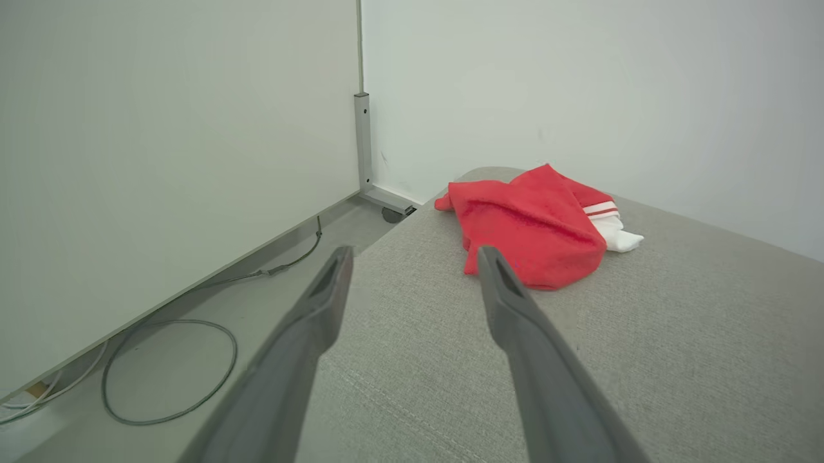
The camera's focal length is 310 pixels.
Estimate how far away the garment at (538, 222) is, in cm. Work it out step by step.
Actual size ≈ 12.6 cm
Edge pixels: (528, 170), (551, 290)
Size in pixels = √((551 − 528)² + (290 − 170)²) = 122 px
Depth = focal length × actual size / size in pixels = 310 × 12.6 / 122 = 32.0 cm
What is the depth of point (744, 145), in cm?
49.3
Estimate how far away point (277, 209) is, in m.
0.753
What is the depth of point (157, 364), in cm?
59.5
